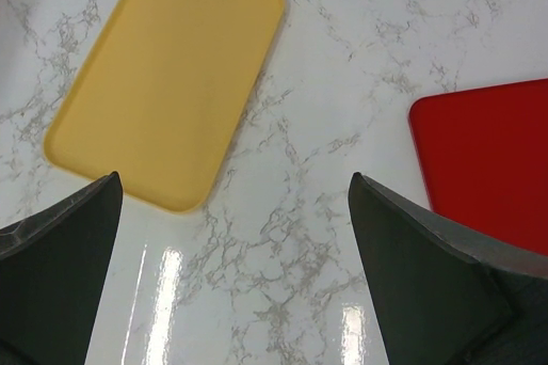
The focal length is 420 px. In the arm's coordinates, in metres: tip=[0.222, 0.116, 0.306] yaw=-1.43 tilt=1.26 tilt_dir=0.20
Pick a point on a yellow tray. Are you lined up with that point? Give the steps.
Yellow tray: pixel (150, 110)
Spot straight below the gripper: (287, 257)
Error right in the picture ≈ -0.155 m
Error up in the picture ≈ 0.173 m
Picture right, in the arm's axes = (cos(yaw), sin(yaw)) = (cos(-1.43), sin(-1.43)) = (0.140, -0.990)
Picture up, in the arm's axes = (-sin(yaw), cos(yaw)) = (0.990, 0.140)
Move = error right × picture right + error up × picture up = -0.155 × (0.140, -0.990) + 0.173 × (0.990, 0.140) = (0.150, 0.178) m
Target = tip + move = (0.222, 0.116) + (0.150, 0.178) = (0.372, 0.294) m
Distance to move = √(0.150² + 0.178²) = 0.233 m
Lined up (within 0.02 m)? 0.233 ≥ 0.02, so no
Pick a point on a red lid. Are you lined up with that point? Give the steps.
Red lid: pixel (499, 147)
Spot straight below the gripper: (287, 257)
Error right in the picture ≈ 0.219 m
Error up in the picture ≈ 0.101 m
Picture right, in the arm's axes = (cos(yaw), sin(yaw)) = (cos(-1.43), sin(-1.43)) = (0.140, -0.990)
Picture up, in the arm's axes = (-sin(yaw), cos(yaw)) = (0.990, 0.140)
Move = error right × picture right + error up × picture up = 0.219 × (0.140, -0.990) + 0.101 × (0.990, 0.140) = (0.131, -0.203) m
Target = tip + move = (0.222, 0.116) + (0.131, -0.203) = (0.353, -0.087) m
Distance to move = √(0.131² + (-0.203)²) = 0.242 m
Lined up (within 0.02 m)? 0.242 ≥ 0.02, so no
